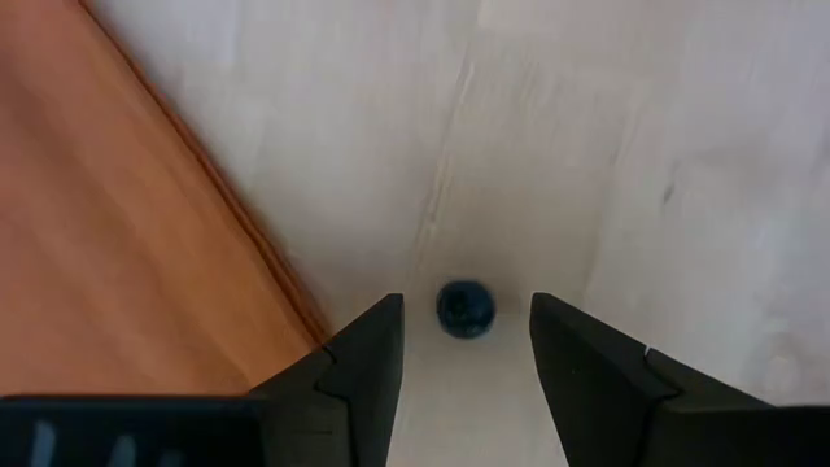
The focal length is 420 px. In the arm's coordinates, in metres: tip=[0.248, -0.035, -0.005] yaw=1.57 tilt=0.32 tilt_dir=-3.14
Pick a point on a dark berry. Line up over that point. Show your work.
Dark berry: at (463, 309)
Going straight down, the gripper lands at: (454, 303)
Gap right in the picture: about 0.003 m
Gap up in the picture: about -0.002 m
Picture right, in the arm's axes = (cos(yaw), sin(yaw)) = (cos(1.57), sin(1.57)) = (0.001, 1.000)
Picture up, in the arm's axes = (-sin(yaw), cos(yaw)) = (-1.000, 0.001)
Move = gap right * picture right + gap up * picture up = 0.003 * (0.001, 1.000) + (-0.002) * (-1.000, 0.001) = (0.002, 0.003) m
Goal = tip + move = (0.248, -0.035) + (0.002, 0.003) = (0.250, -0.032) m
Length of the move = sqrt(0.002^2 + 0.003^2) = 0.004 m
Lined up before moving (within 0.02 m)? 0.004 < 0.02, so yes
